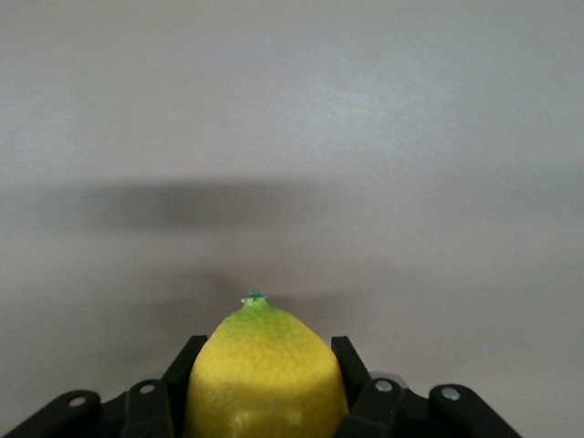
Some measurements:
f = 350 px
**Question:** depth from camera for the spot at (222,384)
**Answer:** 0.112 meters

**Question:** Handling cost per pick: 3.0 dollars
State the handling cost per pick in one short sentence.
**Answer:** The handling cost per pick is 3.0 dollars.

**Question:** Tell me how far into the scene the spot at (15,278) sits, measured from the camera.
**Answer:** 0.222 meters

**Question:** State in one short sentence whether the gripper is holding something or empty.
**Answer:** The gripper is holding a piece of fruit between its fingers.

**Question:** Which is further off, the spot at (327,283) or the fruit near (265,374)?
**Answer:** the spot at (327,283)

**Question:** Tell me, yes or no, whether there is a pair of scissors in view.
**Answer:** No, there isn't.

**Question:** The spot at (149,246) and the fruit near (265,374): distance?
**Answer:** 0.139 meters

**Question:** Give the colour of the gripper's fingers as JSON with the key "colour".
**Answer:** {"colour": "black"}

